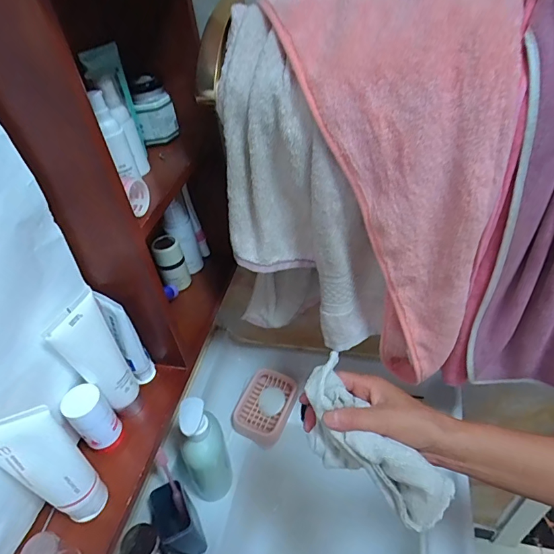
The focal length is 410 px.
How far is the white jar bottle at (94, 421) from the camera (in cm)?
41.4
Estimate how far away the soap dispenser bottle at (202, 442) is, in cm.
61.5
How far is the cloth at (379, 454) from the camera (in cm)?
39.6
